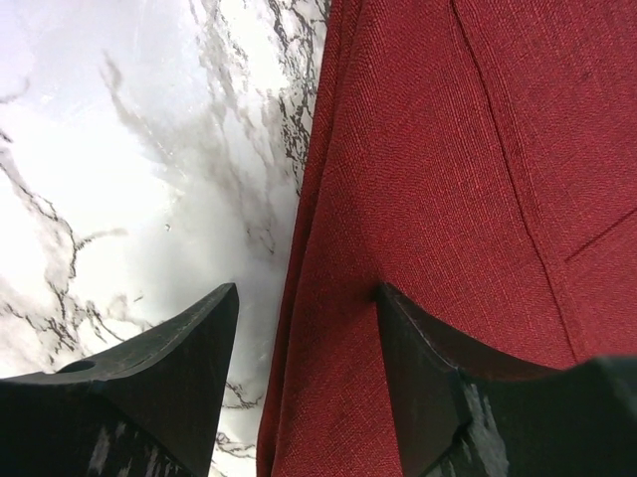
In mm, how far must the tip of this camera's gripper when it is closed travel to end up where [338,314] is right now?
17

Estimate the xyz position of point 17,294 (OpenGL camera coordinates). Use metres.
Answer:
(-0.112, -0.020, -0.143)

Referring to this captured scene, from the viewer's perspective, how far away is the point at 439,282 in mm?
157

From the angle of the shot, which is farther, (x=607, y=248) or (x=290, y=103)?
(x=607, y=248)

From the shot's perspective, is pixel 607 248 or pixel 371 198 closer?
pixel 371 198

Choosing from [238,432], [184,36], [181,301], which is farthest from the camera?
[238,432]

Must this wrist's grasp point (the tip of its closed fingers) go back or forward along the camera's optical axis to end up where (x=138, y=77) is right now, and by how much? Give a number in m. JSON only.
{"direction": "back", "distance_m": 0.021}

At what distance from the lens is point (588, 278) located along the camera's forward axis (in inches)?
6.61

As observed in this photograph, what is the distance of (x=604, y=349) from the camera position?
0.18 m

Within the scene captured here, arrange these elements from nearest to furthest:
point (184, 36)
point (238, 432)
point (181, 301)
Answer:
point (184, 36), point (181, 301), point (238, 432)

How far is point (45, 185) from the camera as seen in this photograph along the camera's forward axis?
133 mm

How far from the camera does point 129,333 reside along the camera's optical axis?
15.3 centimetres

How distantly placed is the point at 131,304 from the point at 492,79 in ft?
0.52

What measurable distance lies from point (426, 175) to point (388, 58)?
4.3cm

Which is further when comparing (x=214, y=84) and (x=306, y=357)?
(x=306, y=357)

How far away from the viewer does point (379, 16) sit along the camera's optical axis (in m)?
0.12

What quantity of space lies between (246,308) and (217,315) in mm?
37

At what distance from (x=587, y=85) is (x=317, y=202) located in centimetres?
10.8

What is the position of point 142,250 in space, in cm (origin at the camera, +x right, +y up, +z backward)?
(-6.6, -0.4, -14.4)

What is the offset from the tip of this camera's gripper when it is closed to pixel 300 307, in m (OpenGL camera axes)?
(-0.002, -0.006, -0.001)

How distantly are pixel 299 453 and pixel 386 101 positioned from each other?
0.492 ft

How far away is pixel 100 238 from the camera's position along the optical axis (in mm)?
141

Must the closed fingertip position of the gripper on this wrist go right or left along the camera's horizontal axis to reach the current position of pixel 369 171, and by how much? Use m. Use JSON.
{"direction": "right", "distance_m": 0.023}

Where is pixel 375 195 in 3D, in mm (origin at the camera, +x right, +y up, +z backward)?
(20, 17, -143)

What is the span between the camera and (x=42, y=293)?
0.14 m

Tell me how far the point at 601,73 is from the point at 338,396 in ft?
0.53

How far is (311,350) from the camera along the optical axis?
0.16 m
